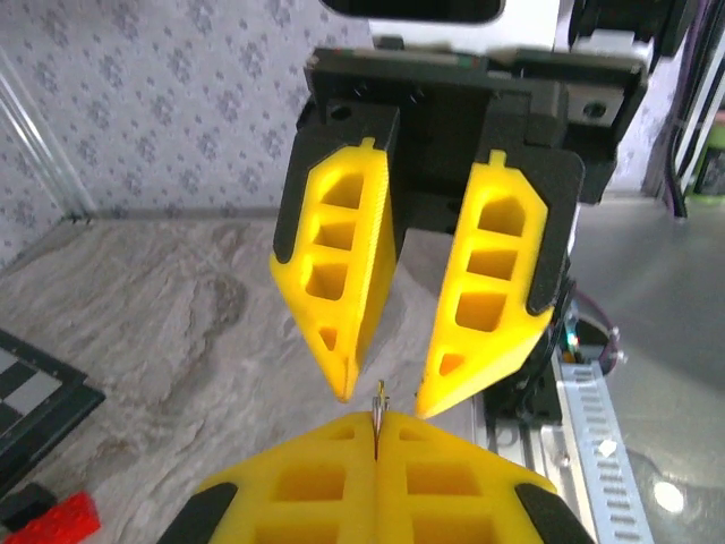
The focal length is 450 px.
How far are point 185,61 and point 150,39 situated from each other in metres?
0.055

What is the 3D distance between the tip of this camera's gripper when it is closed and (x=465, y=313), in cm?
3.8

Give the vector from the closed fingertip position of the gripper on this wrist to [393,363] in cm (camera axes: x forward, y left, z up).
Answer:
(39.2, -2.7, -6.3)

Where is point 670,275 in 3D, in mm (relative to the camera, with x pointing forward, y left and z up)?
(542, -372, -4)

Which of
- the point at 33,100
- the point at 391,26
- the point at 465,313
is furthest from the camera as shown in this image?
the point at 33,100

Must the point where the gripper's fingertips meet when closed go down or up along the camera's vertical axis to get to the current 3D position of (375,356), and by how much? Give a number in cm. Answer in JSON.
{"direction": "down", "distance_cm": 5.8}

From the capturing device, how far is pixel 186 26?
623 mm

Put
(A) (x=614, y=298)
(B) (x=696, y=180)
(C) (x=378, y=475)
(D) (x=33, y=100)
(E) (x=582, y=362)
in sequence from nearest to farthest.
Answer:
(C) (x=378, y=475)
(E) (x=582, y=362)
(A) (x=614, y=298)
(B) (x=696, y=180)
(D) (x=33, y=100)

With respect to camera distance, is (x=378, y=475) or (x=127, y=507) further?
(x=127, y=507)

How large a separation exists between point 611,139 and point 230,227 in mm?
664

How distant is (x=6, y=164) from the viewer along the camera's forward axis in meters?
0.726

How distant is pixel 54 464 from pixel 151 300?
0.227 meters

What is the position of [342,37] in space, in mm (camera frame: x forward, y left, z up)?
(607, 35, 323)

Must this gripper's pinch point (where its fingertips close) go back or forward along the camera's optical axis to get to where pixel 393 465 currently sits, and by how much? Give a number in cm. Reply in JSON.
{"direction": "back", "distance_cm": 2.4}

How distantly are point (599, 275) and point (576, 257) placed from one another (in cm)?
4.2

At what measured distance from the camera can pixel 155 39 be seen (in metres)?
0.640

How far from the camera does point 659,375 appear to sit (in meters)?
0.439

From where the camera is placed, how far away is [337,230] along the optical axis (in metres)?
0.117

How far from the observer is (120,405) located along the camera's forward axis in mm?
477

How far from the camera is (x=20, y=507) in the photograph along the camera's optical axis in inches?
14.64

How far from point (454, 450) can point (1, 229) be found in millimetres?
897

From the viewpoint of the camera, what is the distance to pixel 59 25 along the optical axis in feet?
2.109

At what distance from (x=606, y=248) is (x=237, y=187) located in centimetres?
59.9

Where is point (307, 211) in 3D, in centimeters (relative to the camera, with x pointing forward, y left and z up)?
(11.5, 1.6, 1.6)

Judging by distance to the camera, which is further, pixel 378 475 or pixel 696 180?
pixel 696 180

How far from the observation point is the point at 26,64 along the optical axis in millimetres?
687
